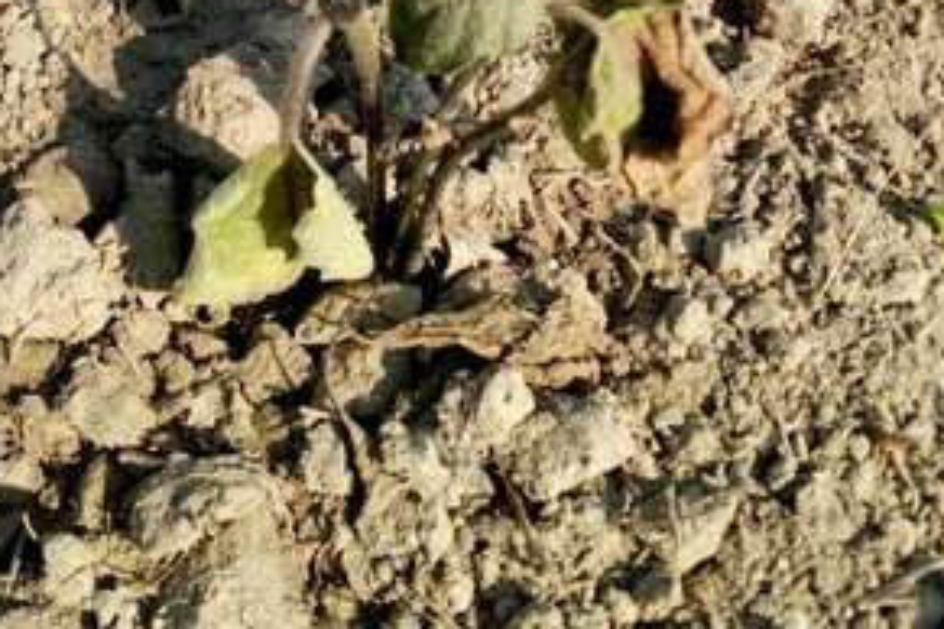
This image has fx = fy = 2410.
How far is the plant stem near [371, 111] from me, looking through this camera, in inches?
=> 17.7 inches
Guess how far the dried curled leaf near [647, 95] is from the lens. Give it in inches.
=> 16.0 inches
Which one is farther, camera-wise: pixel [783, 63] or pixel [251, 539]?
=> pixel [783, 63]
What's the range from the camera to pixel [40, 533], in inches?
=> 17.2 inches
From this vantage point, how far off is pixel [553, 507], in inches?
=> 17.8 inches
